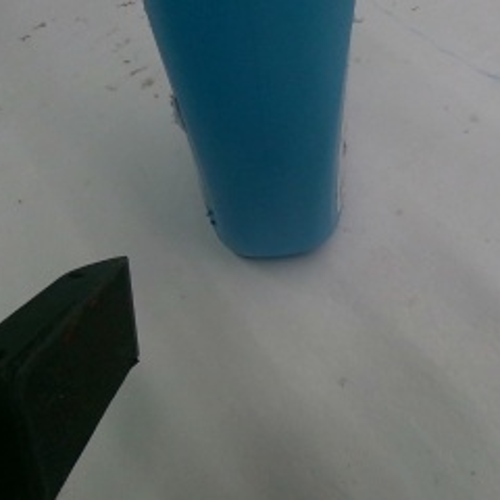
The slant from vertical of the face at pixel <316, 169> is 2 degrees.
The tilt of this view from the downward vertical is 30 degrees.
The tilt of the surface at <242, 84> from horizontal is 82 degrees.
